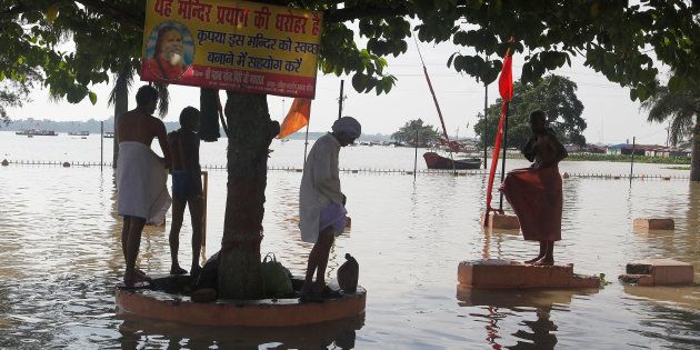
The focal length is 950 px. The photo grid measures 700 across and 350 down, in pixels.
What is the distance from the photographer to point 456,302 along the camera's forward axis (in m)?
8.90

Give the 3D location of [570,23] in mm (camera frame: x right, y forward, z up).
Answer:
(1713, 7348, 1174)

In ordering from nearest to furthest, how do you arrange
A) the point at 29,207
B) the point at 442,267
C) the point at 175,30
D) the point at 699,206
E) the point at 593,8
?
the point at 593,8 → the point at 175,30 → the point at 442,267 → the point at 29,207 → the point at 699,206

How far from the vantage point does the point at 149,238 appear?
13.3m

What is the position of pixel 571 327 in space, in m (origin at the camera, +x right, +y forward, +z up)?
(1.85, 7.89, -1.27)

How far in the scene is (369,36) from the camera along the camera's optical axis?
9188 mm

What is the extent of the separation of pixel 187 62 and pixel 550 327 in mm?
3695

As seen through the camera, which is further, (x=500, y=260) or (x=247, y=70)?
(x=500, y=260)

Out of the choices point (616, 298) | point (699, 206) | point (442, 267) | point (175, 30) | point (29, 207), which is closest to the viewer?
point (175, 30)

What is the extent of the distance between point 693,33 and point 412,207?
16491mm

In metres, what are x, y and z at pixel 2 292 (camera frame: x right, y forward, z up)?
(-3.19, 8.68, -1.08)

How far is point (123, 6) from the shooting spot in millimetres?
8766

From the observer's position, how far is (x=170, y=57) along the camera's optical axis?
25.0 feet

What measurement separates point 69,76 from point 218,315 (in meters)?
4.45

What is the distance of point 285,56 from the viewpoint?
26.0 feet

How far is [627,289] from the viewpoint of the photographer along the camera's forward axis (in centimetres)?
1005

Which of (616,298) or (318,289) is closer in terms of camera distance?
(318,289)

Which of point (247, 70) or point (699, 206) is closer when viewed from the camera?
point (247, 70)

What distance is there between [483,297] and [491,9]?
3401 millimetres

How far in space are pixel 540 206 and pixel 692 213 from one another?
1556 centimetres

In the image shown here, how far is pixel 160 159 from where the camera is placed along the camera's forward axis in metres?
8.27

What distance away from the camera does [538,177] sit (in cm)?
1009

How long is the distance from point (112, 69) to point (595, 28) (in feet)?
16.8
